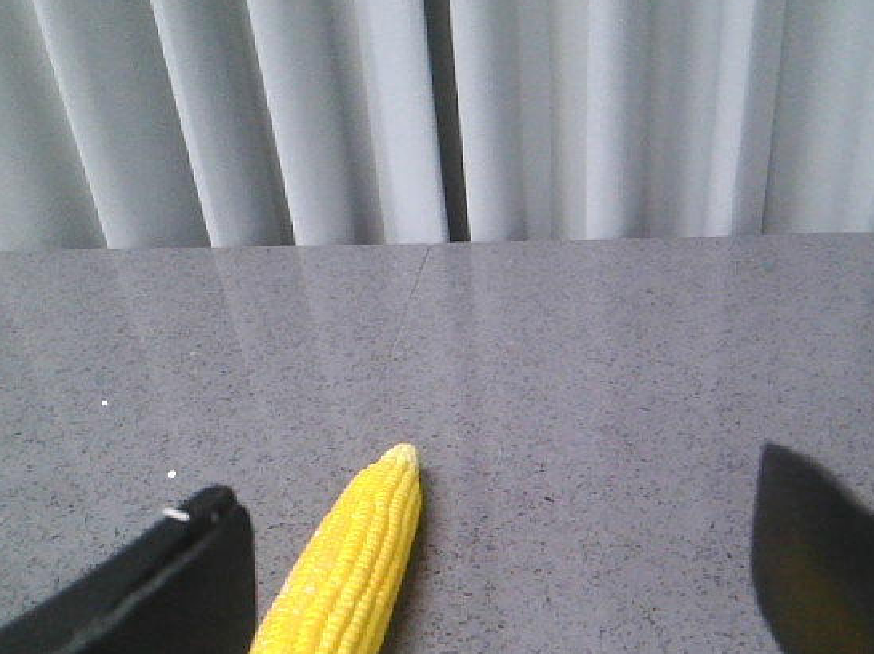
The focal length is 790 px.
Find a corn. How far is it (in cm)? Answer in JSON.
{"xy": [317, 642], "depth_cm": 31.9}
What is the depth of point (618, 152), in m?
0.73
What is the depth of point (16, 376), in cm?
60.3
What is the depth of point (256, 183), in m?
0.79
